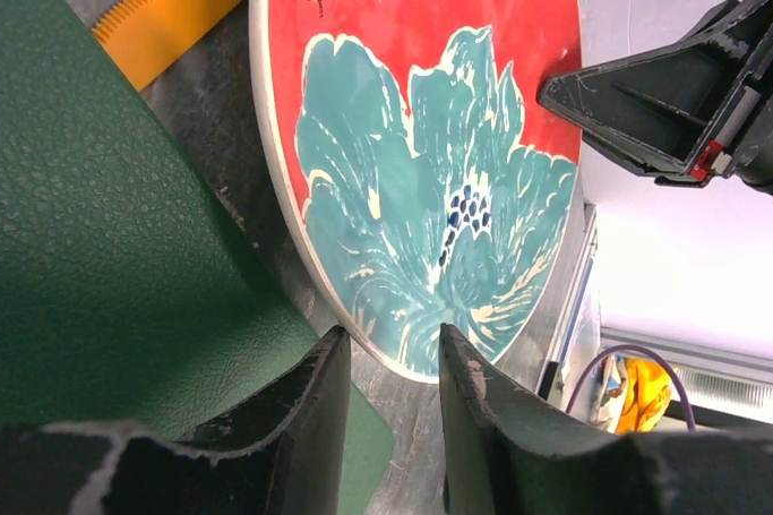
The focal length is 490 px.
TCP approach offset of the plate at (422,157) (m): 0.074
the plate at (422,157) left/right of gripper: right
